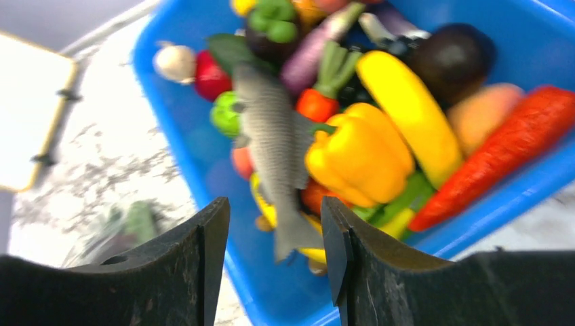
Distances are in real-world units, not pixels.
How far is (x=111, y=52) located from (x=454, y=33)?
64.7cm

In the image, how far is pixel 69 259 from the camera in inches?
21.40

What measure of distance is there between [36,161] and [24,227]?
16.1cm

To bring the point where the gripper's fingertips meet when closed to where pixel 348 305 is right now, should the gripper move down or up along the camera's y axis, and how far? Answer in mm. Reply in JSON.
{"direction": "down", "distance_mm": 25}

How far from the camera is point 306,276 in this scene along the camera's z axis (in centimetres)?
29.1

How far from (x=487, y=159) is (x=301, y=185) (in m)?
0.147

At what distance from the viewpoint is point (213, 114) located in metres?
0.368

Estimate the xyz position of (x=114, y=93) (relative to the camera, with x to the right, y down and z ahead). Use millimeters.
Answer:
(-350, -143, 581)

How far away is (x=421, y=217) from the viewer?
24.5cm

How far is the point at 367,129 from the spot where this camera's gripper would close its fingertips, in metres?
0.115

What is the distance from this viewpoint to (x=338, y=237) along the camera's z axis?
103mm

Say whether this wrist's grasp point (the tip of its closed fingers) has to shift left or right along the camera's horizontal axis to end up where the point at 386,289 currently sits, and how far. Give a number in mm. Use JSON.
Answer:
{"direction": "right", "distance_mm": 26}

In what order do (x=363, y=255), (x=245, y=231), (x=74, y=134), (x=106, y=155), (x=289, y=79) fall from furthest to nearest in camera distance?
1. (x=74, y=134)
2. (x=106, y=155)
3. (x=289, y=79)
4. (x=245, y=231)
5. (x=363, y=255)

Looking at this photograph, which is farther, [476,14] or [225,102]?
[225,102]

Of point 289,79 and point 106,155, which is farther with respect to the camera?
point 106,155

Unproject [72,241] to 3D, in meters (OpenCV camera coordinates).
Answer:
(-0.420, 0.147, 0.561)

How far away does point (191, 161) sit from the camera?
0.972ft

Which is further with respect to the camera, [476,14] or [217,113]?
[217,113]

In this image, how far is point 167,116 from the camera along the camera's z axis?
0.321 metres

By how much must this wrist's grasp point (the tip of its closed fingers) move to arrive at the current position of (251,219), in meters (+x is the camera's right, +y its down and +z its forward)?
(-0.032, 0.038, 0.153)

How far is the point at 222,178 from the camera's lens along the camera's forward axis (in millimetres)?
315

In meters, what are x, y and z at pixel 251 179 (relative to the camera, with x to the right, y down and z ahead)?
(-0.043, 0.016, 0.325)

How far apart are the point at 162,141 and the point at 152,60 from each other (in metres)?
0.166

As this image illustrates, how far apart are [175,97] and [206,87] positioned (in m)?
0.045

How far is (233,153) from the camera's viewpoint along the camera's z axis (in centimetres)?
33.2

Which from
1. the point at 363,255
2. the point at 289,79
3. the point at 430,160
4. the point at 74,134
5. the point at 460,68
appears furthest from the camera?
the point at 74,134

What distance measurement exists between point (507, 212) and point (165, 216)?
441mm
